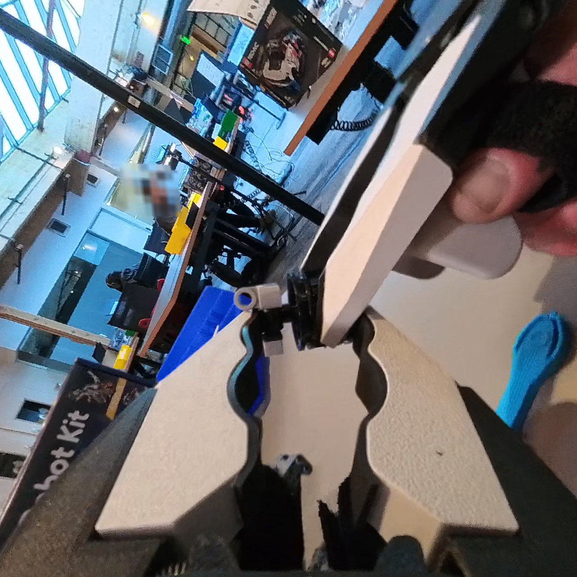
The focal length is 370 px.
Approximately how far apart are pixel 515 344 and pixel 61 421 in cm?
38.1

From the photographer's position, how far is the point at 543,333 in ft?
0.627

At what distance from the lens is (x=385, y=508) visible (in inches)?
2.43

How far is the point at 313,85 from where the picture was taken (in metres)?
1.541

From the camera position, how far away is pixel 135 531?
0.187 ft

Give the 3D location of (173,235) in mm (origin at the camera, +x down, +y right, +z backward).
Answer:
(-324, -795, -2749)

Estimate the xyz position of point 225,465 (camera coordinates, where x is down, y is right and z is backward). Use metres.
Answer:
(0.035, -0.012, -0.068)

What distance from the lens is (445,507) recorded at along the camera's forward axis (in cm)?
5.7

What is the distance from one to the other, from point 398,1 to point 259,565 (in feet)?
4.801

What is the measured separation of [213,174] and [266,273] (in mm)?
912

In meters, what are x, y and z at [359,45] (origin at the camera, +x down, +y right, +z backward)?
(-0.721, 0.226, -1.261)

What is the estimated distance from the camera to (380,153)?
157 millimetres

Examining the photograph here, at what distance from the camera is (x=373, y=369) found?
0.097 meters

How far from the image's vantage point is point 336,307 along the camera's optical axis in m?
0.119

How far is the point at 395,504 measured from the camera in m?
0.060
